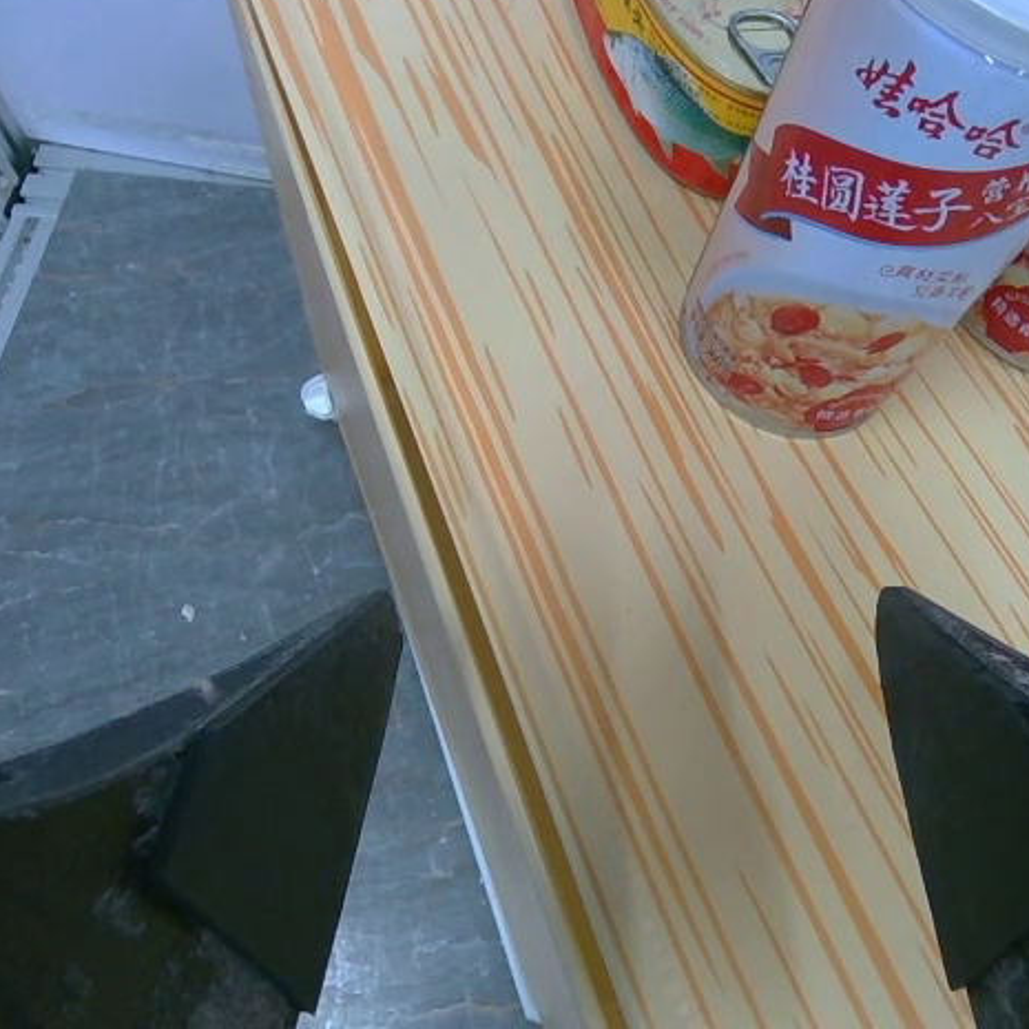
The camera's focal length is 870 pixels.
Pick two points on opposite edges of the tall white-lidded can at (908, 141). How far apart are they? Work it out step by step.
True size ≈ 6.1 cm
Endpoints: (795, 45), (1026, 241)
Size in the image = √((1026 - 795)² + (241 - 45)²) = 303 px
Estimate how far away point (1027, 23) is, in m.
0.132
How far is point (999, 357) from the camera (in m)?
0.263
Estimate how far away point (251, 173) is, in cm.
63.6
